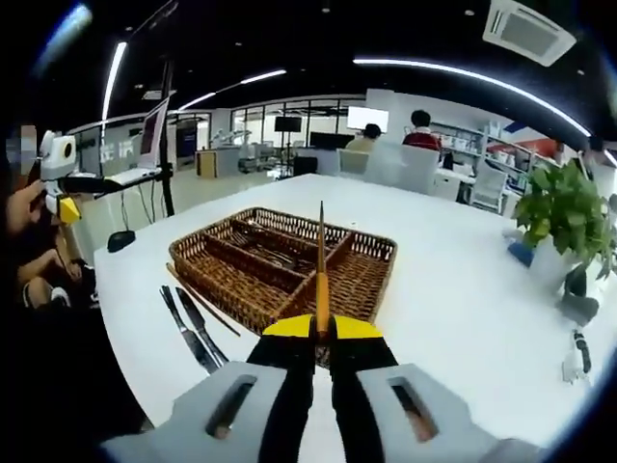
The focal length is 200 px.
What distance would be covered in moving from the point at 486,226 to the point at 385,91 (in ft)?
16.698

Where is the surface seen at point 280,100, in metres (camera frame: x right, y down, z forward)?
(-1.144, -3.604, 5.060)

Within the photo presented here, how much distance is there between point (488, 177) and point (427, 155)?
5.829 ft

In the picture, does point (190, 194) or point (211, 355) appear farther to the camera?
point (190, 194)

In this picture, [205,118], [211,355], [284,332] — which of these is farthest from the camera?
[205,118]

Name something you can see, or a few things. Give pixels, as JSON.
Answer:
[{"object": "potted plant", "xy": [564, 207]}, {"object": "brown wicker basket", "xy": [280, 265]}, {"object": "thin wooden-handled utensil", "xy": [321, 260]}]

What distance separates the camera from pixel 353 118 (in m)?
2.721

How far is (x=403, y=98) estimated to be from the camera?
4049 millimetres

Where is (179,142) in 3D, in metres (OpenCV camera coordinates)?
(-4.158, -2.457, 4.652)

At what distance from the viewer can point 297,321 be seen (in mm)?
100

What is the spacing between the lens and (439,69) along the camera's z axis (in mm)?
2552

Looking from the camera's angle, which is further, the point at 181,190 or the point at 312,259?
the point at 181,190

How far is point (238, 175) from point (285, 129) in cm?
191.8

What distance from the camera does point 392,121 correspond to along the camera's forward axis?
173.72 inches

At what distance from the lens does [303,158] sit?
15.088 feet

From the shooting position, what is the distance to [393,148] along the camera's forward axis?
1111 mm

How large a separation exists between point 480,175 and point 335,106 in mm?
4415

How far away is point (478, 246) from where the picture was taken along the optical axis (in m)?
0.460
